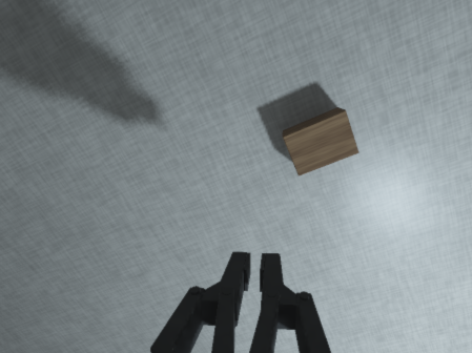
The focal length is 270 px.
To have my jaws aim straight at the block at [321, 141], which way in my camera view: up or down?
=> up
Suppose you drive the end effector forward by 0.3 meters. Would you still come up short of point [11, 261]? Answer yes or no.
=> no
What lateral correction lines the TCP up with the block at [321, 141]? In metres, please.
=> right by 0.048 meters
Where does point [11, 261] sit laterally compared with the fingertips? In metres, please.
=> left by 0.327 meters
